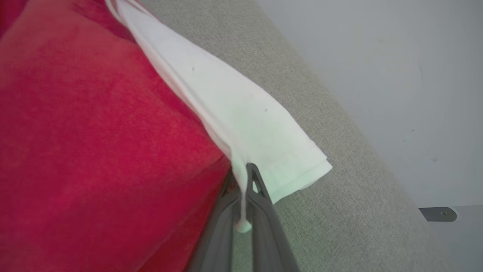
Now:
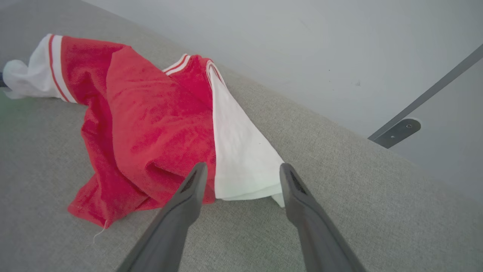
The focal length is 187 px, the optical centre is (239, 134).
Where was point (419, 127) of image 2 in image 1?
[453, 219]
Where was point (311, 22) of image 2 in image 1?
[425, 71]
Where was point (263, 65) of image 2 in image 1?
[333, 85]
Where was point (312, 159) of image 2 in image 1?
[390, 245]
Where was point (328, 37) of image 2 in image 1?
[432, 95]
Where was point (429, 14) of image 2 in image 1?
out of view
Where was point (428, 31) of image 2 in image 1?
out of view
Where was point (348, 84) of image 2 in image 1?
[415, 150]
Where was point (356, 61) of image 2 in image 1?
[443, 133]
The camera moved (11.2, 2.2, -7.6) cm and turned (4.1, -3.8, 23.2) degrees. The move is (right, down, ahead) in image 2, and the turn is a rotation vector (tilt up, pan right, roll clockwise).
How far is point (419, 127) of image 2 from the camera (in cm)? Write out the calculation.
Same point in image 1: (453, 219)
Lens distortion: too large to triangulate
Depth by eye ≈ 41.3 cm
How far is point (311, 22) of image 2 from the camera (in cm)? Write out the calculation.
Same point in image 1: (425, 71)
Lens distortion: too large to triangulate
Depth by eye ≈ 34.0 cm
